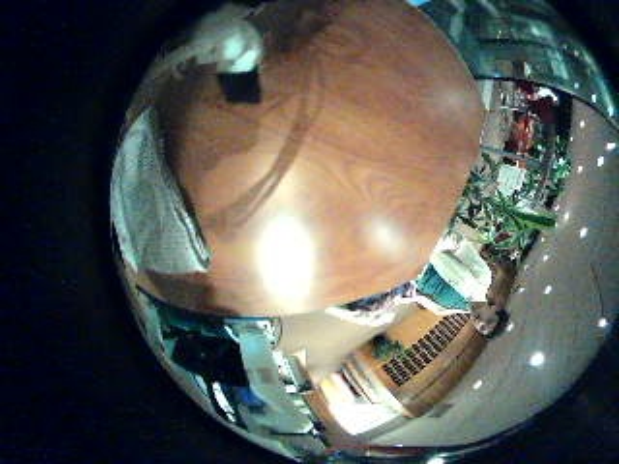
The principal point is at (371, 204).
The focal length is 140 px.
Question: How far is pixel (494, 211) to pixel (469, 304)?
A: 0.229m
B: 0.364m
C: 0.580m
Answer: C

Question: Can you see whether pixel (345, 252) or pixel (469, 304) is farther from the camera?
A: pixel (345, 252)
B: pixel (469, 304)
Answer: B

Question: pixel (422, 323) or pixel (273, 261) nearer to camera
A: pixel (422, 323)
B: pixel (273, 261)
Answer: B

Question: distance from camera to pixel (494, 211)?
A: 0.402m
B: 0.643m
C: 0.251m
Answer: B

